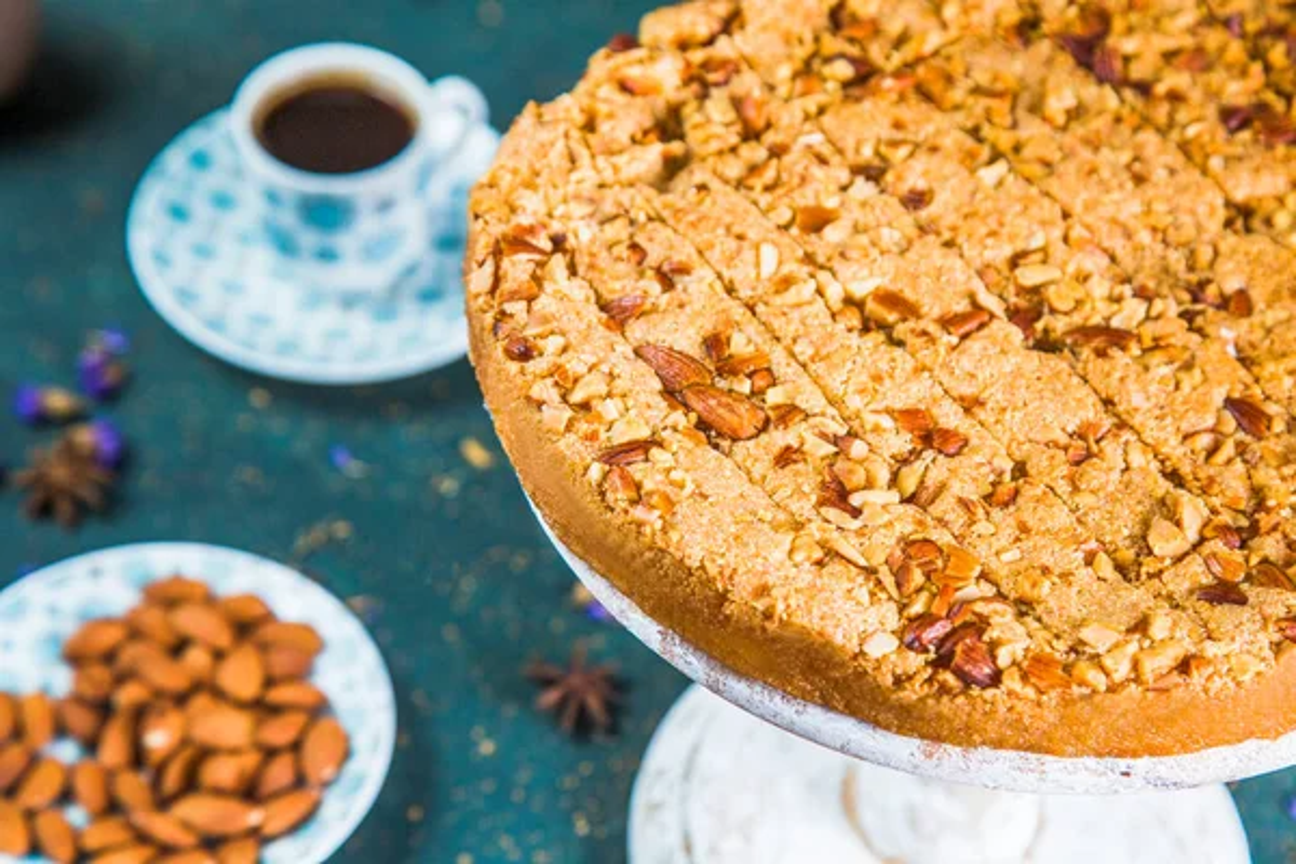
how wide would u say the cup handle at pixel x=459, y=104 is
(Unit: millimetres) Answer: Roughly 18 mm
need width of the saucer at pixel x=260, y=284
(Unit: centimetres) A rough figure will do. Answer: Roughly 11 cm
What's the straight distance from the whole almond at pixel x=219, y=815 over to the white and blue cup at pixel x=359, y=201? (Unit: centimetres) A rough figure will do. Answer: Roughly 20 cm
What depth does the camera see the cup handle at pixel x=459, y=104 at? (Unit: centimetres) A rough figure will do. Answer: Roughly 84 cm
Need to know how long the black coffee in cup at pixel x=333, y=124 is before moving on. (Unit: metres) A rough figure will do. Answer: Roughly 0.05 m
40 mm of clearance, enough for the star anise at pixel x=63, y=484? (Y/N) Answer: Y
